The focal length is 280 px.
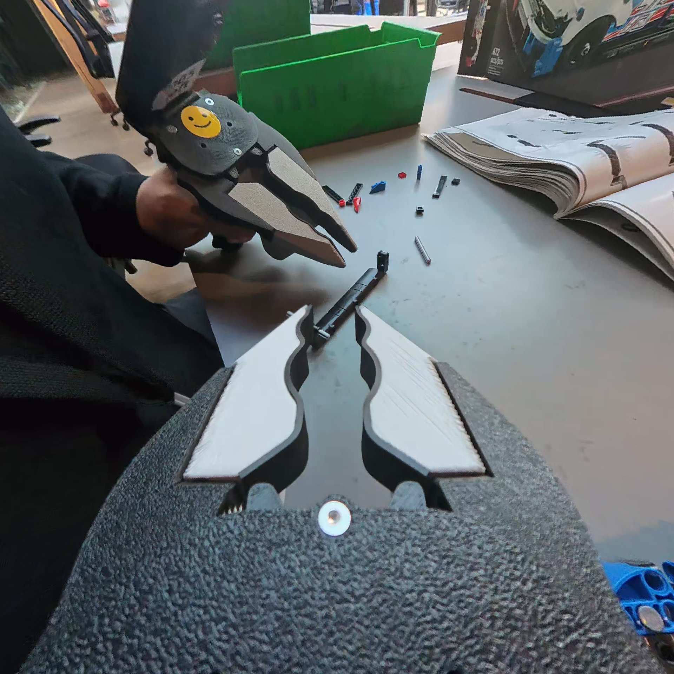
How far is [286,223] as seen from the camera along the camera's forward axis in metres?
0.215

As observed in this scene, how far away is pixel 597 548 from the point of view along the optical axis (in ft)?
0.435

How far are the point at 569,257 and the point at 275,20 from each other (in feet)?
2.111

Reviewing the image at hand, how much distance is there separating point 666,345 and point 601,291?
55mm

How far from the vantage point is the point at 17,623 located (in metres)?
0.107

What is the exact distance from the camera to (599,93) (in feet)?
1.407

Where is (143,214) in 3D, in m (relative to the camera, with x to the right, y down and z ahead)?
(-0.165, -0.104, 0.241)

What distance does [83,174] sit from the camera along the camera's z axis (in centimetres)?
24.1

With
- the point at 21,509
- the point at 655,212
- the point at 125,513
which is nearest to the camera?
the point at 125,513

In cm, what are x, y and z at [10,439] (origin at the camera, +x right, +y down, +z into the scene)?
(-13.4, 4.2, 11.6)

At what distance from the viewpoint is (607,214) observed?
256 millimetres

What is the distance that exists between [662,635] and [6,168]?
1.087 ft

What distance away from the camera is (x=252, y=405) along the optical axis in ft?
0.260

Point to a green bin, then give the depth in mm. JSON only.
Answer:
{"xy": [328, 84], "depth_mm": 395}

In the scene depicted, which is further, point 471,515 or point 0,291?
point 0,291

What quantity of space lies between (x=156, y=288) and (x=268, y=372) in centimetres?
154.0

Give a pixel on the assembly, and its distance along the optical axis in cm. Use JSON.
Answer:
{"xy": [350, 295], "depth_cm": 24.0}

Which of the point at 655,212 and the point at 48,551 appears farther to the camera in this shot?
the point at 655,212

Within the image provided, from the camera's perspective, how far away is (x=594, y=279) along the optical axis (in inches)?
9.13
